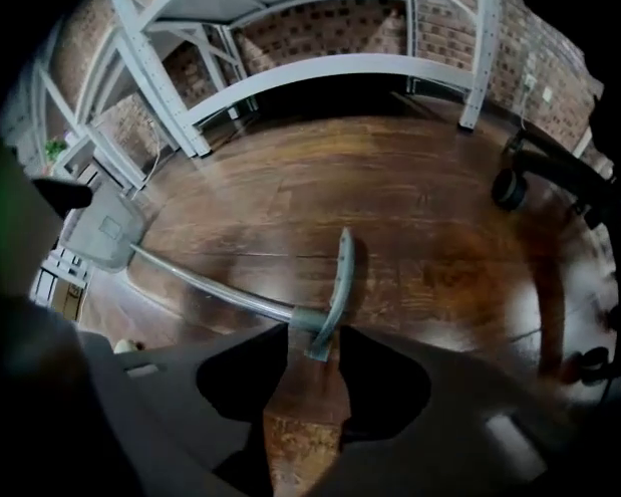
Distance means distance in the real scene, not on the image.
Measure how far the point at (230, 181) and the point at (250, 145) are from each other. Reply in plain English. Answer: The point at (230, 181) and the point at (250, 145) are 195 millimetres apart.
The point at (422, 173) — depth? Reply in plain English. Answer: From the viewpoint of this photo, the point at (422, 173) is 221 millimetres away.
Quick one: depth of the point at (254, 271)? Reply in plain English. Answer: Measured from the camera, the point at (254, 271) is 192 millimetres away.
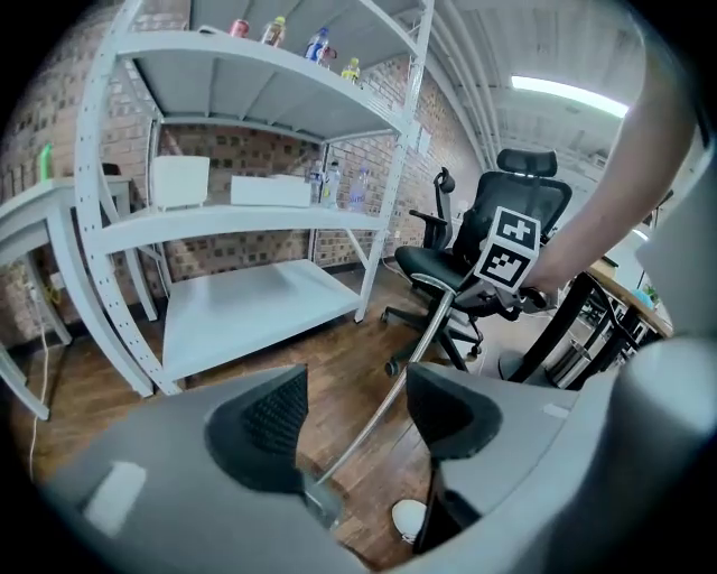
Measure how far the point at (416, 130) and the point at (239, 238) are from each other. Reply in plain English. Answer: The point at (416, 130) and the point at (239, 238) are 1921 millimetres apart.
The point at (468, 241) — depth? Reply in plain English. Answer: From the viewpoint of this photo, the point at (468, 241) is 763 millimetres away.
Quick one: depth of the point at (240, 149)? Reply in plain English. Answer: Measured from the camera, the point at (240, 149) is 626 millimetres away.
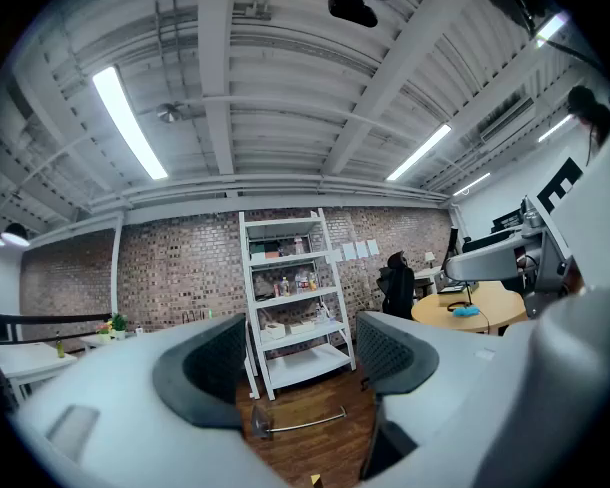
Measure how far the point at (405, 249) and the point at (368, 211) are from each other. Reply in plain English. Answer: The point at (405, 249) and the point at (368, 211) are 1199 millimetres apart.
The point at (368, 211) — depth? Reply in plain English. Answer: From the viewpoint of this photo, the point at (368, 211) is 2932 millimetres away.
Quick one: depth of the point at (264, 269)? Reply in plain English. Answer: Measured from the camera, the point at (264, 269) is 2014 millimetres away.
